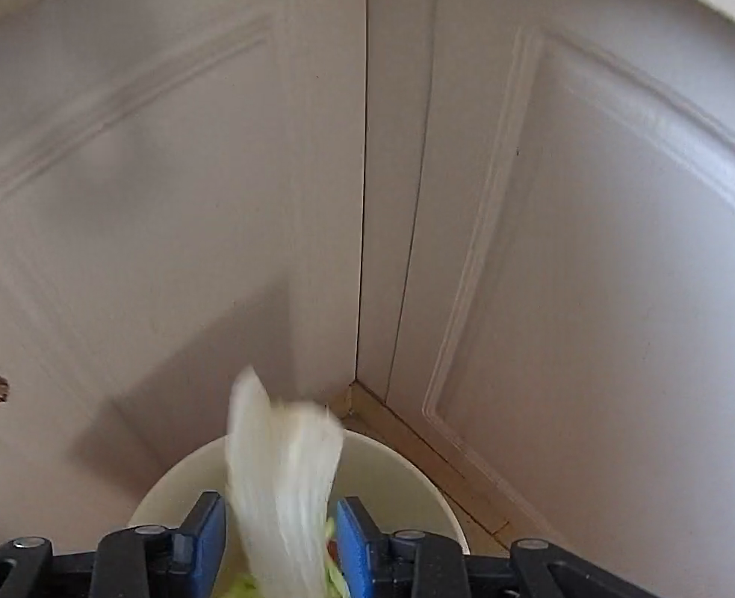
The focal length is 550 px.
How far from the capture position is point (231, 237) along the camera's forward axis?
40.9 centimetres

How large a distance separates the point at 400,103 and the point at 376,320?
0.311 meters

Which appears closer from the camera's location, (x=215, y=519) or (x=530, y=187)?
(x=215, y=519)

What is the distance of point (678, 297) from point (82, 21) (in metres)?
0.373

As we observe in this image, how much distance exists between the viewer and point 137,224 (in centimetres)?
32.4

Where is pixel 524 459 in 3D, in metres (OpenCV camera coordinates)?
(0.183, 0.175, 0.598)

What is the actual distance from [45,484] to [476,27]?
47.0 centimetres

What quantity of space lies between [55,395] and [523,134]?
366 millimetres

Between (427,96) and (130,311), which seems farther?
(427,96)

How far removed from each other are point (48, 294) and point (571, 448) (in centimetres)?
47.5

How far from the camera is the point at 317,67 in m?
0.372

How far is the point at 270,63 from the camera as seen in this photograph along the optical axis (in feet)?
1.094

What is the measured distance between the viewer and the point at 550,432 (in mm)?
531

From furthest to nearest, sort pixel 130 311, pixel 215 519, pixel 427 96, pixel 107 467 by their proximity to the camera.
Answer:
pixel 107 467
pixel 427 96
pixel 130 311
pixel 215 519

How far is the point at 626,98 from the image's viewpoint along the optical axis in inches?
10.89

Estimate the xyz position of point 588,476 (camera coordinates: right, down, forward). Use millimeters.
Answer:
(230, 170, 517)

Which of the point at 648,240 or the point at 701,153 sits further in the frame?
the point at 648,240

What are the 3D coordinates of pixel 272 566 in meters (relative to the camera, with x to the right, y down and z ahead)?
(-0.022, 0.065, 0.124)

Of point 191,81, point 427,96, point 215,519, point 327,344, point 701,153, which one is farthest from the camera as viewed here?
point 327,344

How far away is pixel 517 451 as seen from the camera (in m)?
0.601

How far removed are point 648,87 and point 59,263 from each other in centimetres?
34.5

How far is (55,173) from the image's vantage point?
254mm

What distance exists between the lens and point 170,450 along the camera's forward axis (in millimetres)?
520
